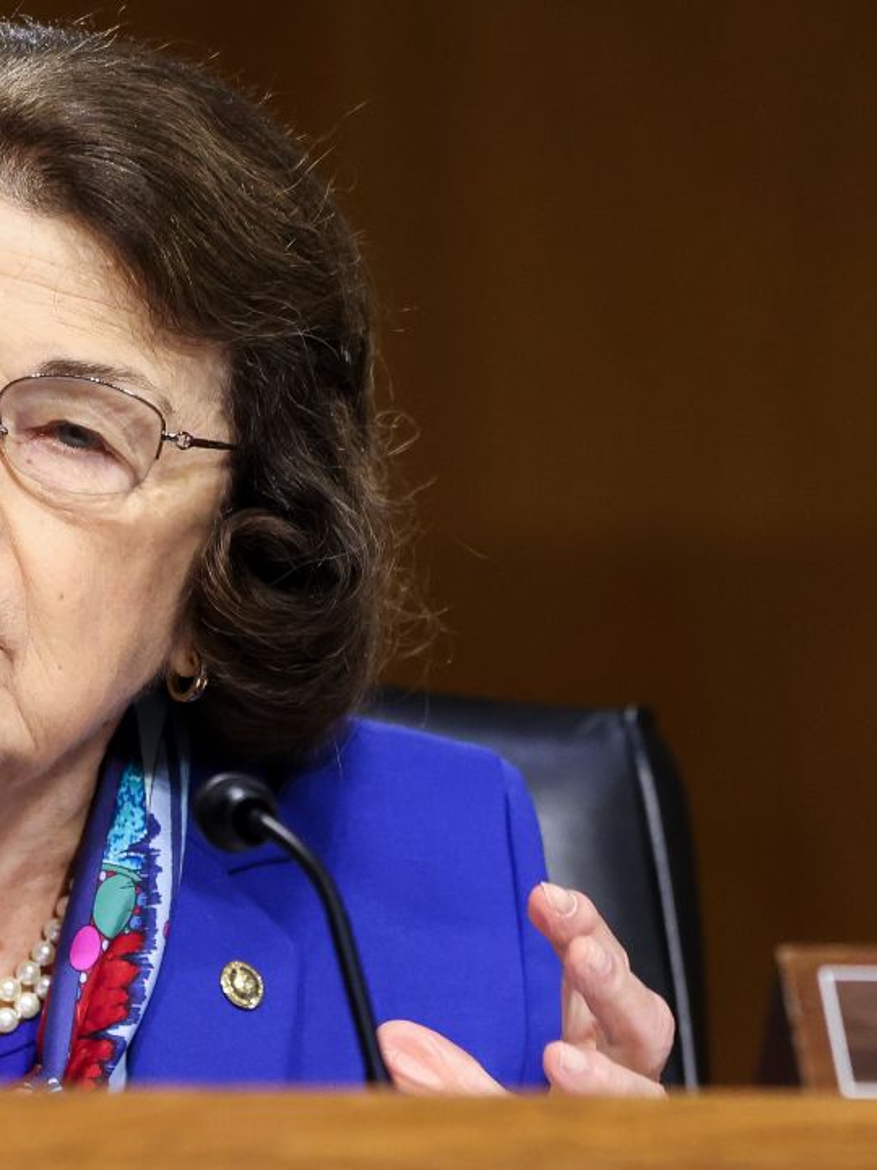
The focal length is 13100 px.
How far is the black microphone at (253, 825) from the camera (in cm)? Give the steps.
Opposite edges: (197, 789), (391, 1081)
Physical size parallel to the image plane: about 10.4 cm
Size in the image = sqrt((391 - 197)^2 + (1081 - 789)^2) = 351 px
Distance from the camera = focal length * physical size / size in the image = 13100 * 10.4 / 351 = 388.1 cm
